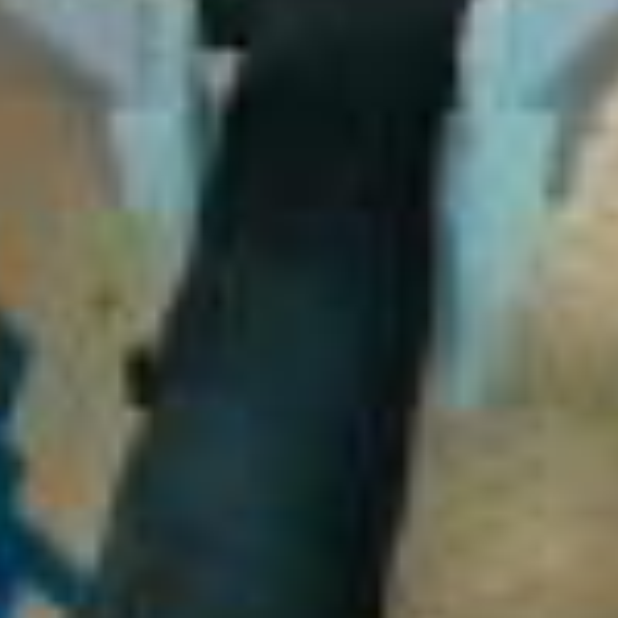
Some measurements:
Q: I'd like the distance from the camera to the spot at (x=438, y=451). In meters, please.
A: ~0.289 meters
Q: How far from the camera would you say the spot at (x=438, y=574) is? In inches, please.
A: ~10.7 inches
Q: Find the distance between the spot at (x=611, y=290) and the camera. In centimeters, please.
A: ~29.9 centimeters
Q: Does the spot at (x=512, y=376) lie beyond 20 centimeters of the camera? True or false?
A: true
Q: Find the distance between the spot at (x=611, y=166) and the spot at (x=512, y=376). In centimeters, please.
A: ~6.3 centimeters
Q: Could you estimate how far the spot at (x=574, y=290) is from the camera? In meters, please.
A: ~0.302 meters
